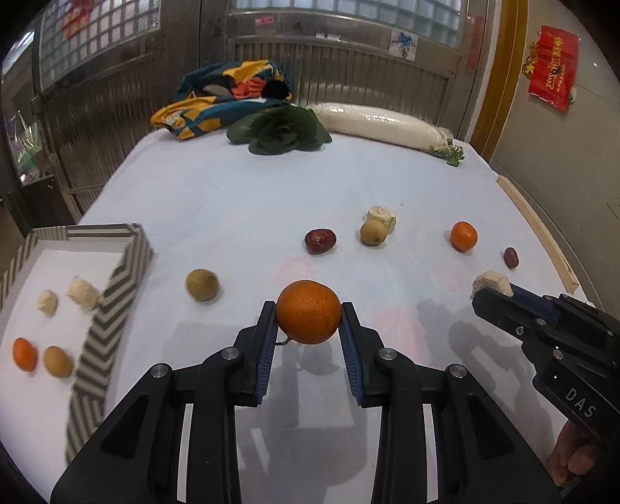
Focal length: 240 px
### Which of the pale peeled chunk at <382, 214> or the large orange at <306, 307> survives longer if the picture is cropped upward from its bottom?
The pale peeled chunk.

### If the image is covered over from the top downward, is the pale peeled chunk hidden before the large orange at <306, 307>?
Yes.

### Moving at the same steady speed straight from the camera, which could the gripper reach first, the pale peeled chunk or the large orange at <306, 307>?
The large orange.

